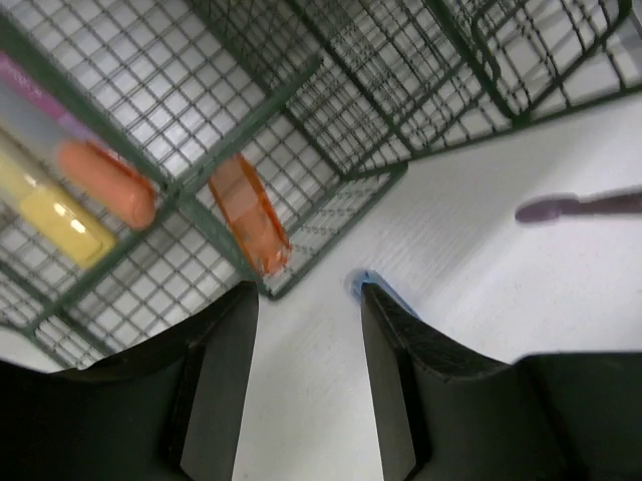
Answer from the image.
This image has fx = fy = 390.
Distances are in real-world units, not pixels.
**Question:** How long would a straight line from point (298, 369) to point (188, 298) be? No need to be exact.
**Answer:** 85 mm

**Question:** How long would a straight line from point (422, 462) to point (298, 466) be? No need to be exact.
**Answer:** 227 mm

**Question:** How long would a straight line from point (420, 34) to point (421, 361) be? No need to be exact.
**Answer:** 263 mm

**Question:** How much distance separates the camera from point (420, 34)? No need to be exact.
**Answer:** 268 mm

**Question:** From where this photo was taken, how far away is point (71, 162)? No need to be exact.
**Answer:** 163 mm

